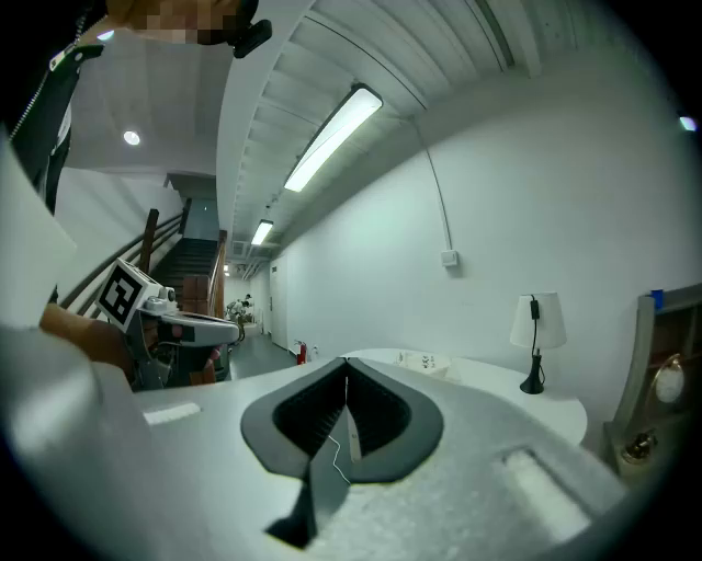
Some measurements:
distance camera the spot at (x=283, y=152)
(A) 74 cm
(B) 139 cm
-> B
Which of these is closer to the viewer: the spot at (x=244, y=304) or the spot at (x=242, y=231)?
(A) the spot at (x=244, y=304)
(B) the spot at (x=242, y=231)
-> B
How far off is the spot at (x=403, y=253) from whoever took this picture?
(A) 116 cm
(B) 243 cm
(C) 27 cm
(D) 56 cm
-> A
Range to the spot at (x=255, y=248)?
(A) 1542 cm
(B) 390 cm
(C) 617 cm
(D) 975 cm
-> B
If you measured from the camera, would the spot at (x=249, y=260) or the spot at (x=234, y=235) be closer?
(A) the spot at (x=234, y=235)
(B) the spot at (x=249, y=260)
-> A
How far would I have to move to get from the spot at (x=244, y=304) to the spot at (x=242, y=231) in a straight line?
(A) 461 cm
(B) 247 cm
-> B
